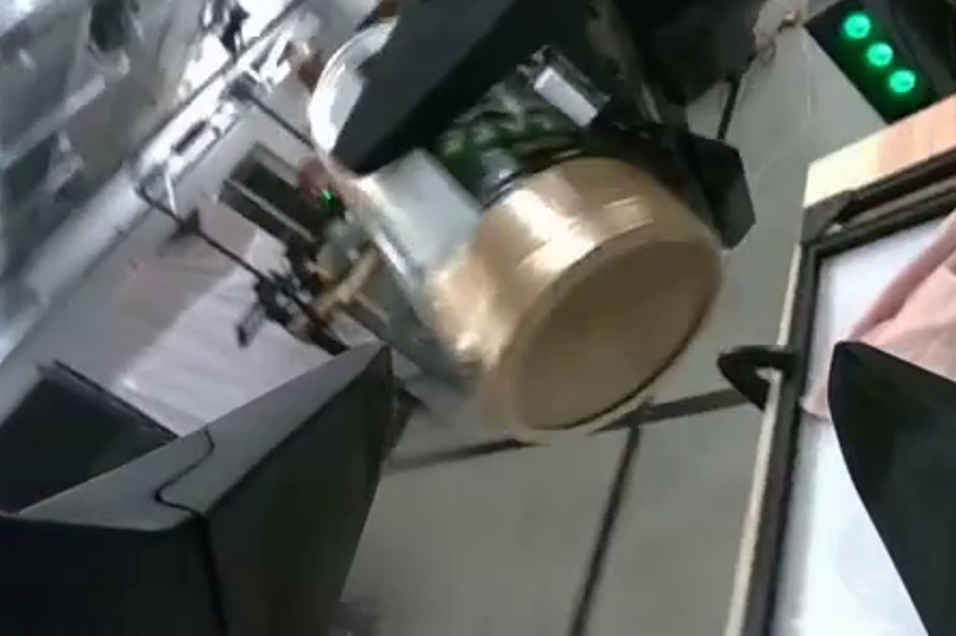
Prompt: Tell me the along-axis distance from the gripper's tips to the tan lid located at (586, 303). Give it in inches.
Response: 0.9 in.

